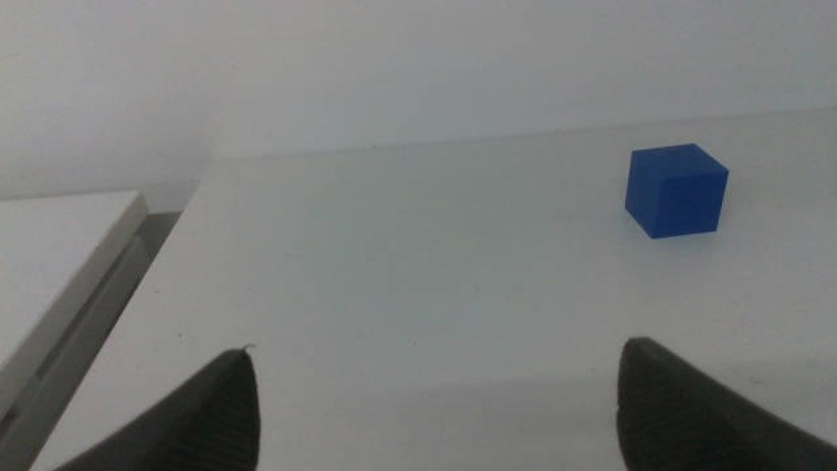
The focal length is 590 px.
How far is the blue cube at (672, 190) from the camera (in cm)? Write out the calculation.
Actual size: about 6.7 cm
Opposite edges: (627, 196), (724, 185)
Size in the image = sqrt((724 - 627)^2 + (196 - 185)^2) = 98 px
Distance = focal length * actual size / size in the image = 590 * 6.7 / 98 = 40.3 cm
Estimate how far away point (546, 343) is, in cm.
35.2
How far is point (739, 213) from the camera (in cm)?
45.6
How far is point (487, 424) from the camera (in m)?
0.306
